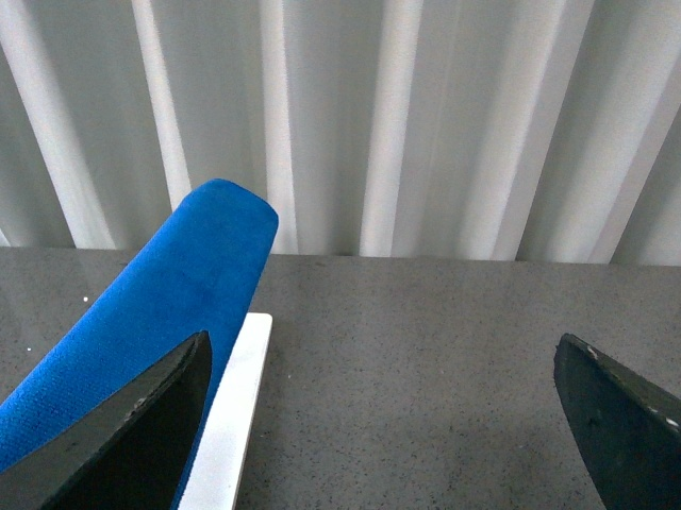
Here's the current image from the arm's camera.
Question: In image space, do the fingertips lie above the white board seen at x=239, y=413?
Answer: yes

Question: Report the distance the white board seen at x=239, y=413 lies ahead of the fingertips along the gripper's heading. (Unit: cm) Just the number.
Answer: 19.5

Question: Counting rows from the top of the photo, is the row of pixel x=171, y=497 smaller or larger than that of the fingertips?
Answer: larger

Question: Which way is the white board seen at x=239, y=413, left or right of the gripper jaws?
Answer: left

